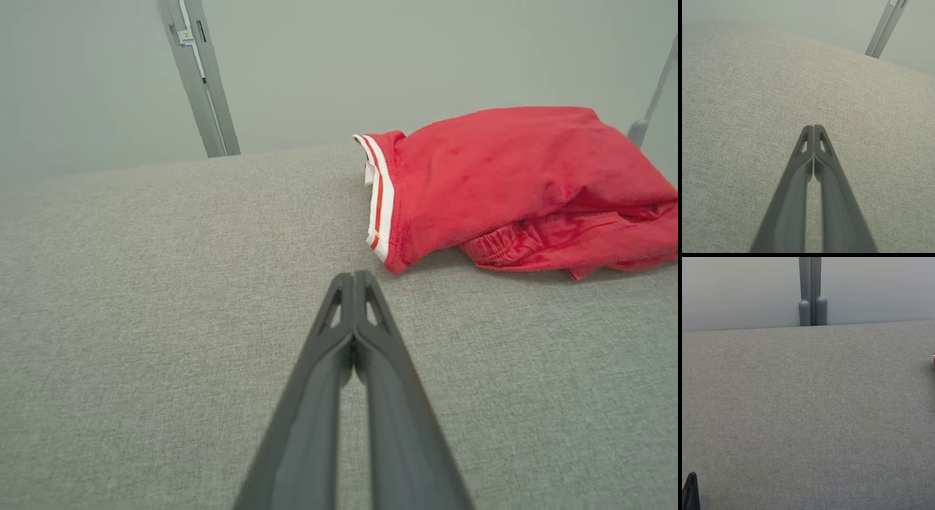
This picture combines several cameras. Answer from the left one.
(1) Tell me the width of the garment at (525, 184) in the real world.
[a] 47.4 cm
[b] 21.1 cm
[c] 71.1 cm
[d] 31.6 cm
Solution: [b]
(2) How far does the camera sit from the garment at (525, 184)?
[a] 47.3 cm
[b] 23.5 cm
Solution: [b]
